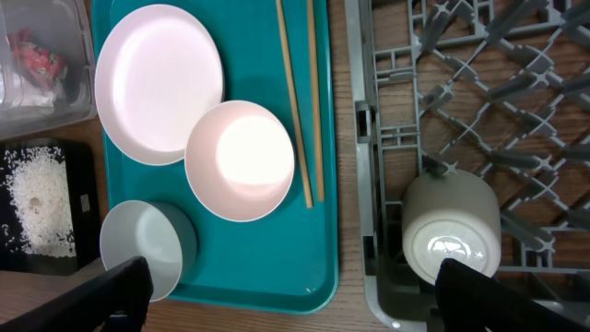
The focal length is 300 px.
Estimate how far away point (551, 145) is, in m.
0.252
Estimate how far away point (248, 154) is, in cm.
33.2
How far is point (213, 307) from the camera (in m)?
0.378
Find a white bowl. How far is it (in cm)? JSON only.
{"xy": [159, 81], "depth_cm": 36.5}
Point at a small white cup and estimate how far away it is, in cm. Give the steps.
Position in the image: (452, 211)
Edge pixels: (403, 231), (500, 221)
Size in the image = √((500 − 403)² + (231 − 221)²) = 98 px
True size ≈ 6.2 cm
Depth = focal length × true size ÷ size in the image = 300 × 6.2 ÷ 98 = 19.0 cm
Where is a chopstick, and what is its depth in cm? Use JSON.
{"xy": [308, 198], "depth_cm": 31.7}
